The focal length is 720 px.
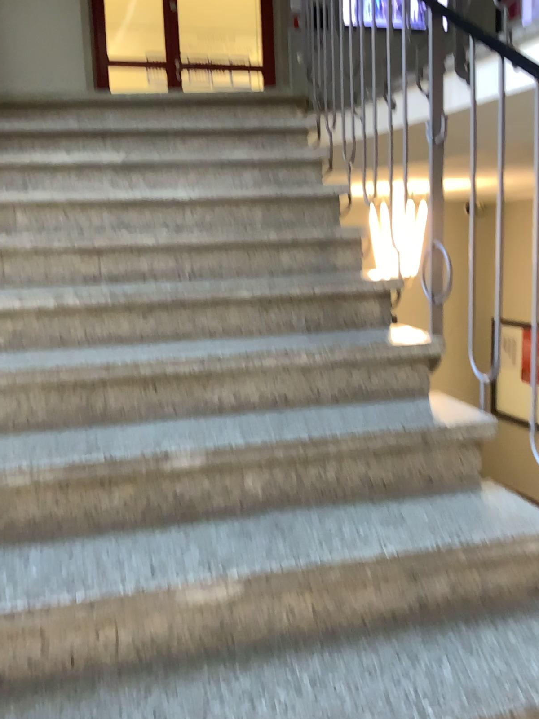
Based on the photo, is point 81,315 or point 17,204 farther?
point 17,204

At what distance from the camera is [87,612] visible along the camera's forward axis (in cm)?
137

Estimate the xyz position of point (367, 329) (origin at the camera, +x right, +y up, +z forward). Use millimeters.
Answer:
(303, 94, 2225)

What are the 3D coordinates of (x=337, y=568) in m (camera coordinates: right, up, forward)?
(0.14, -0.42, 1.46)

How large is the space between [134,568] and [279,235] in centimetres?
143

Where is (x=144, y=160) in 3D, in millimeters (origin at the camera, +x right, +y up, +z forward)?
(-519, 830, 3018)

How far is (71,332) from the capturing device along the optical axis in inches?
86.2

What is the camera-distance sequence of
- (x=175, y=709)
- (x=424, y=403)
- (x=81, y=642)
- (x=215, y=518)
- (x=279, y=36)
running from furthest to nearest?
(x=279, y=36) > (x=424, y=403) > (x=215, y=518) > (x=81, y=642) > (x=175, y=709)

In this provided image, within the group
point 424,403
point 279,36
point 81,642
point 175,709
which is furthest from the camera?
point 279,36

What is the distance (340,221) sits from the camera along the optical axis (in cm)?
260

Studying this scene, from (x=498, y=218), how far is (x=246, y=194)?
4.17 feet

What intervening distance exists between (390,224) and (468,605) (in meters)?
1.25

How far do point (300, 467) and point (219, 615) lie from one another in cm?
43

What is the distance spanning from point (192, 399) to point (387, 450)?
53cm

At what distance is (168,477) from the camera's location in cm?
166

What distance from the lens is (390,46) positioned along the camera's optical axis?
313cm

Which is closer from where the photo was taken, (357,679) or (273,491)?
(357,679)

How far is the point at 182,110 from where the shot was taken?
3.44 m

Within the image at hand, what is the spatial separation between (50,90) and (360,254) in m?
2.00

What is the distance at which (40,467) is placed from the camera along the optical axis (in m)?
1.62

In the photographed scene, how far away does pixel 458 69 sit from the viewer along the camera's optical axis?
286 cm

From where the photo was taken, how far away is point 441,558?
1.48 meters

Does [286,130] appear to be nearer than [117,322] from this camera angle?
No
